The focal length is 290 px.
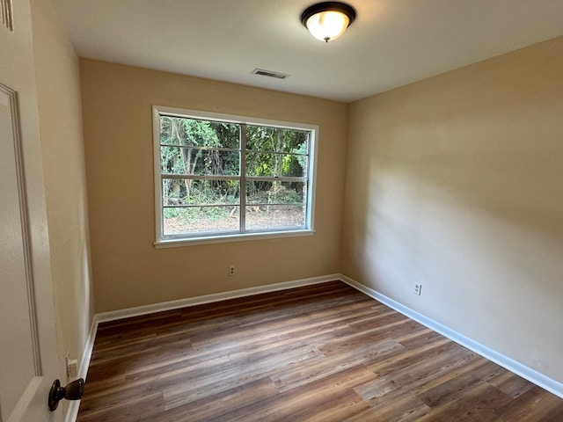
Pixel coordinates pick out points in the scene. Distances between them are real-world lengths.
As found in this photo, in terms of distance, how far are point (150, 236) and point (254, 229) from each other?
1184 mm

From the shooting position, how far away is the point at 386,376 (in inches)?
84.7

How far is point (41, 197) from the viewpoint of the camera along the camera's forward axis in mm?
728

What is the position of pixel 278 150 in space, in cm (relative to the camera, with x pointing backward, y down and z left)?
(-362, -76, 4)

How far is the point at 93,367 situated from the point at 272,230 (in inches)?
86.2

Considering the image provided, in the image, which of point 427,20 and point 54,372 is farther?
point 427,20

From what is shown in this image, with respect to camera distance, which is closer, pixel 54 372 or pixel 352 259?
pixel 54 372

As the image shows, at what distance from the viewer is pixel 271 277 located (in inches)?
143

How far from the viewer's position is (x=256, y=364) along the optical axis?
7.38ft

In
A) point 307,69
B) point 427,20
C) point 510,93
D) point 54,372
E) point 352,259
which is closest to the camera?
point 54,372

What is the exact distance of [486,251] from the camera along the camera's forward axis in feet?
7.95

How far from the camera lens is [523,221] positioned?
2.16m

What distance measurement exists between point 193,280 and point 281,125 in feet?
6.86

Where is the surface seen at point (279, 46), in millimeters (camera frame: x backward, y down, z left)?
(-2230, -1289, 17)

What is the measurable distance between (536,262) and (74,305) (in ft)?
10.7

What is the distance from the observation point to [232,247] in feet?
11.0

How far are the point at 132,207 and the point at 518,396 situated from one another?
3506 millimetres

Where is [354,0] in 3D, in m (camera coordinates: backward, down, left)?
(-1.63, -1.21, -0.42)

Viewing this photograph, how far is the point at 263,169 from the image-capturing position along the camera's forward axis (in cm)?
354

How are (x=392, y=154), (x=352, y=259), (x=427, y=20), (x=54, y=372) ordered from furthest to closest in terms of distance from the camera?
(x=352, y=259) → (x=392, y=154) → (x=427, y=20) → (x=54, y=372)

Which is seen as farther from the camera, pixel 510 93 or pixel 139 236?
pixel 139 236

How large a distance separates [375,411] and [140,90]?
326 cm

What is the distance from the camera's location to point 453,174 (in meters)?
2.63
